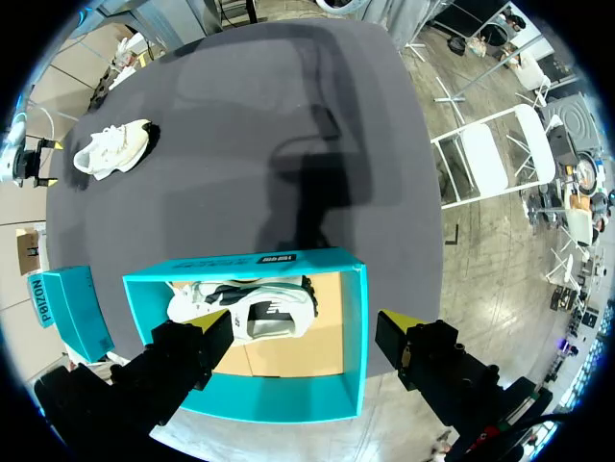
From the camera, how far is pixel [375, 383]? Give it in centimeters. 122.2 centimeters
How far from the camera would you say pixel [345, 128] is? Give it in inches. 13.9 inches
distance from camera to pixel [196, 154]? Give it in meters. 0.352 meters
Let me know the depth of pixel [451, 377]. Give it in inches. 1.6 inches
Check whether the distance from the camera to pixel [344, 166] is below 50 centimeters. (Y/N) Y
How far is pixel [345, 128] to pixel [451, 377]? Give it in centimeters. 40.5 centimeters
